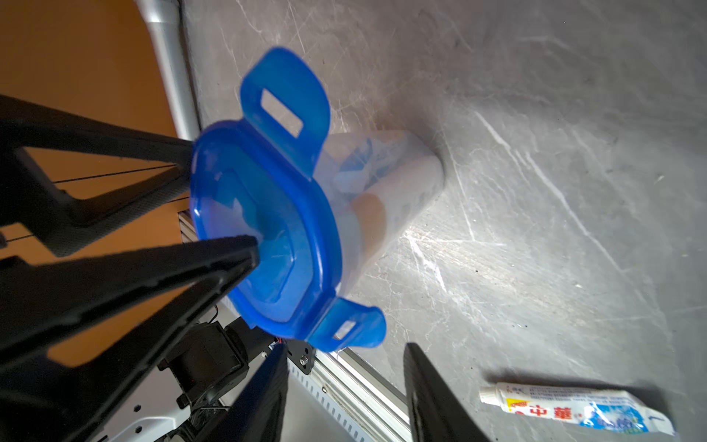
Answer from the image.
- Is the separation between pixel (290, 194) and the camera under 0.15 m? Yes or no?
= yes
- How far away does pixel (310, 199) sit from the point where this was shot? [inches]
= 3.2
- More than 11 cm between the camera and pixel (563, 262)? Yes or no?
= yes
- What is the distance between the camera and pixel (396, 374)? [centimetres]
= 27.9
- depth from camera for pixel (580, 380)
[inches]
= 6.9
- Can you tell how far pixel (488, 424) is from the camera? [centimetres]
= 22.8
